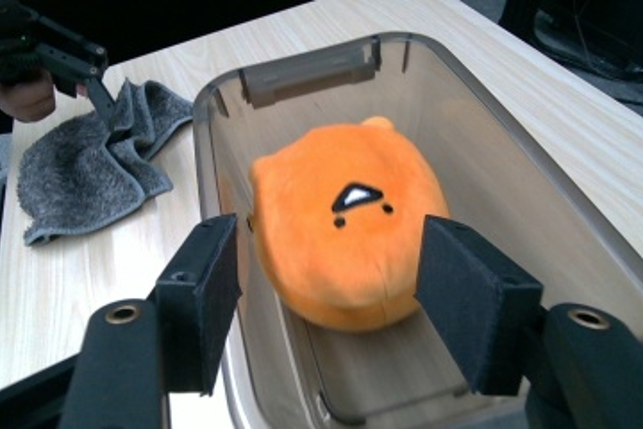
Query: In the real world, how wide is the orange plush toy at (347,188), in m?
Result: 0.110
Query: Which is farther from the spot the photo was taken from, the cloth at (90,177) or the orange plush toy at (347,188)?
Result: cloth
Query: I need the actual distance from the orange plush toy at (347,188) to the cloth at (90,177), not the on-screen one. Answer in m.
Result: 0.274
